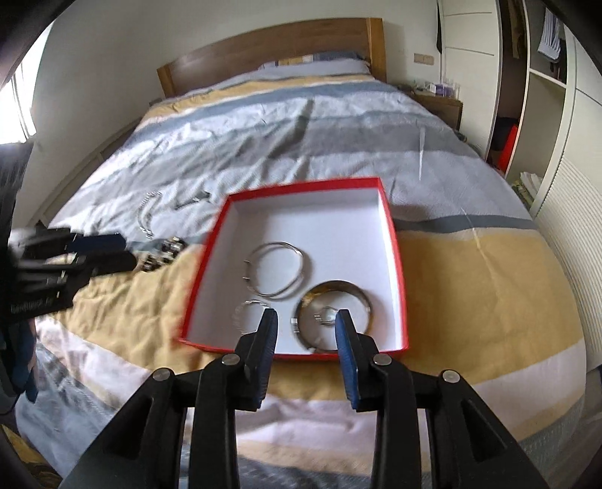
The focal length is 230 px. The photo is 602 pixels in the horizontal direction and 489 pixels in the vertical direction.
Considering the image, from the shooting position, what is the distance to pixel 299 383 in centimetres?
17.9

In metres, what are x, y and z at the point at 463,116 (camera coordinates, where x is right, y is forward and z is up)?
(1.091, 1.108, 0.970)

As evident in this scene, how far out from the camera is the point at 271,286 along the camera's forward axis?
24.7 cm

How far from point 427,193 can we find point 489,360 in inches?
9.14

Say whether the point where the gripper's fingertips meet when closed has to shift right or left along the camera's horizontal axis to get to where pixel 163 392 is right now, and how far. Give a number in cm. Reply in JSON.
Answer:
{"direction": "left", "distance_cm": 4.9}

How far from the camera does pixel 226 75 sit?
1344mm

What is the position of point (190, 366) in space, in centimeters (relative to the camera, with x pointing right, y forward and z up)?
(-11.8, 19.6, -11.2)

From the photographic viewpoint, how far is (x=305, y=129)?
0.503 metres

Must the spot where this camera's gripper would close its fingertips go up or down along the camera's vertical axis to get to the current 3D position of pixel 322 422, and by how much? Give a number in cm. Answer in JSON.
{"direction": "down", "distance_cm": 9.8}

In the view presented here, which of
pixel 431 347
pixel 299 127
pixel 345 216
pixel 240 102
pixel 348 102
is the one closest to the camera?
pixel 431 347

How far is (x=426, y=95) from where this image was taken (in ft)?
3.658

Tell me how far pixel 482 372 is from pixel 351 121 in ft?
1.894

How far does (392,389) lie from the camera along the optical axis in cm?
6.1

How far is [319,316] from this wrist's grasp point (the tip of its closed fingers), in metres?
0.092

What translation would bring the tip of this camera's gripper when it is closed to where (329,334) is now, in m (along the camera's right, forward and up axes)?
(0.020, 0.077, -0.035)

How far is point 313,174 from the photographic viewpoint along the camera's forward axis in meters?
0.359

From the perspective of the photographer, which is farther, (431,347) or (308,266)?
(308,266)

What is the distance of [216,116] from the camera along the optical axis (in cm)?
81.8

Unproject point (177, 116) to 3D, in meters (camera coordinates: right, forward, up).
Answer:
(-0.821, 1.107, 0.893)

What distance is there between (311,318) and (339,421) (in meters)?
0.102

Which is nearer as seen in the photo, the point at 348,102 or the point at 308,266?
the point at 308,266

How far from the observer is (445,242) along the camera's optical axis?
0.236 m

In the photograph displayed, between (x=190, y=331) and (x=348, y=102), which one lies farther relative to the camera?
(x=348, y=102)

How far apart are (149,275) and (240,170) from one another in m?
0.249

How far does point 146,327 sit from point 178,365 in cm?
8.0

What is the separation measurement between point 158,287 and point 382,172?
0.371 meters

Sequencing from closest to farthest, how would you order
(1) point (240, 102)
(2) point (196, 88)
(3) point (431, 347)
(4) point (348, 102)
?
1. (3) point (431, 347)
2. (4) point (348, 102)
3. (1) point (240, 102)
4. (2) point (196, 88)
